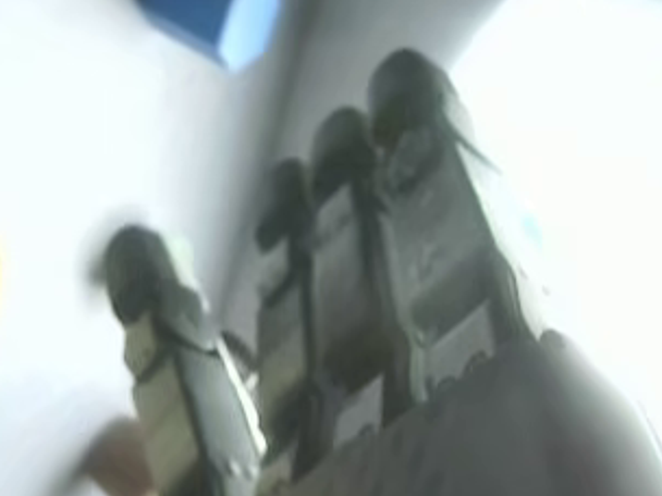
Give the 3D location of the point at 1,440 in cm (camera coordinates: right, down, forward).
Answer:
(-14.6, 8.4, 30.0)

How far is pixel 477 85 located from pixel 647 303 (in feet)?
0.42

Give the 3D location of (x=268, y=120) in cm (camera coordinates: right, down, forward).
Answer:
(-3.2, -6.4, 37.8)

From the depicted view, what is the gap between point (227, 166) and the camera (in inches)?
14.32

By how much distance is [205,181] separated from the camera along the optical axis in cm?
35.2

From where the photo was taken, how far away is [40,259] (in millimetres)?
268

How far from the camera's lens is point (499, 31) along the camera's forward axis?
32.6cm

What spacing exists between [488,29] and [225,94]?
116 mm

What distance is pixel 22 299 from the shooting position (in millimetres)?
270

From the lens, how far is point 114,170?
28.5 centimetres

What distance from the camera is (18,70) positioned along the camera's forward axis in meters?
0.22

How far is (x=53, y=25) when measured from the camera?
22.4 centimetres

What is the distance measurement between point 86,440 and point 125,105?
7.74 inches

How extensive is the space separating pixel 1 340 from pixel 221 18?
0.473 feet

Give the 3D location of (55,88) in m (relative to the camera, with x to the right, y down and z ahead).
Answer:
(-0.089, -0.051, 0.237)

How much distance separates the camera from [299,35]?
365 mm
